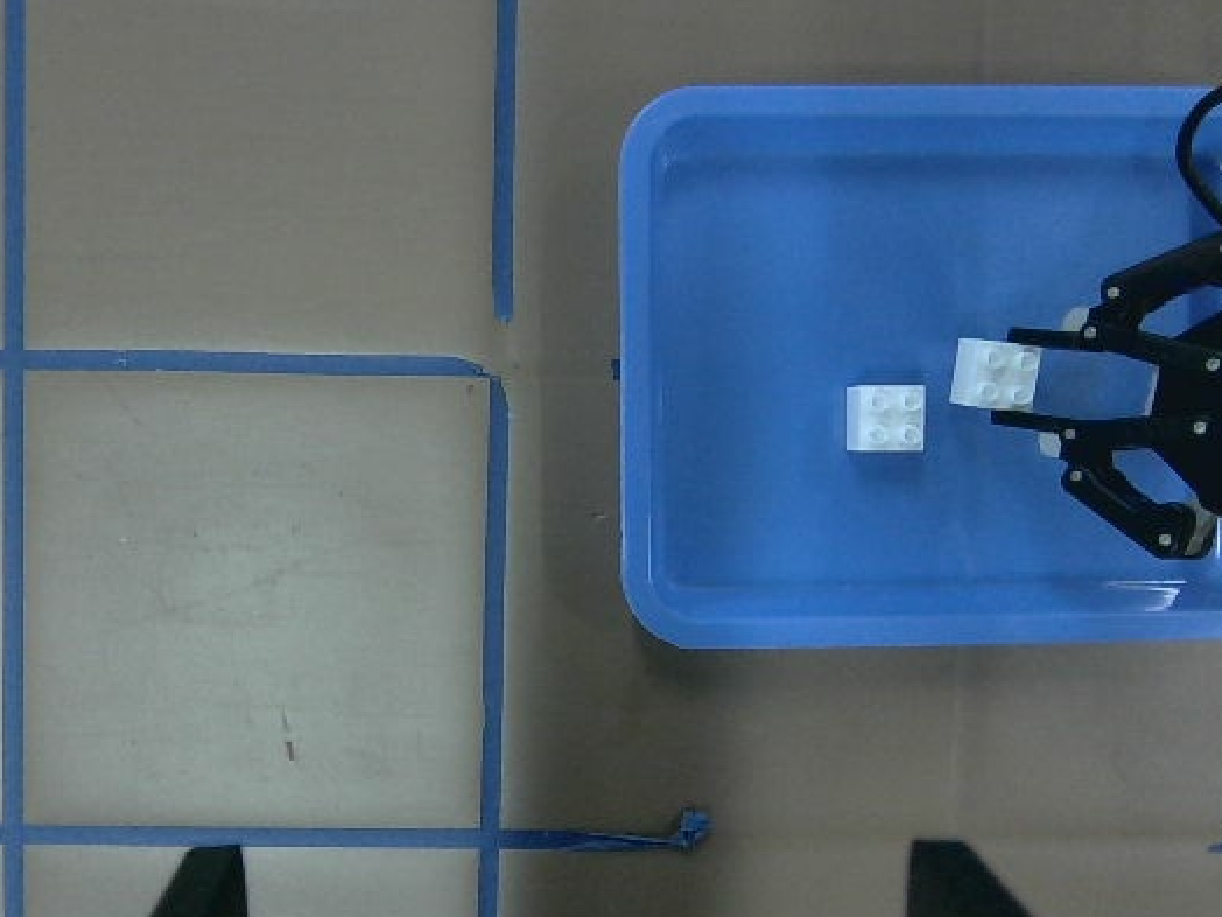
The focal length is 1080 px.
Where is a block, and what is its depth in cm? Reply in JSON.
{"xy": [882, 414], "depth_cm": 52.3}
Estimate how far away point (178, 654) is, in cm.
54.2
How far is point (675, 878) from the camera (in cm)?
55.2
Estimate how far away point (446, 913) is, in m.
0.550
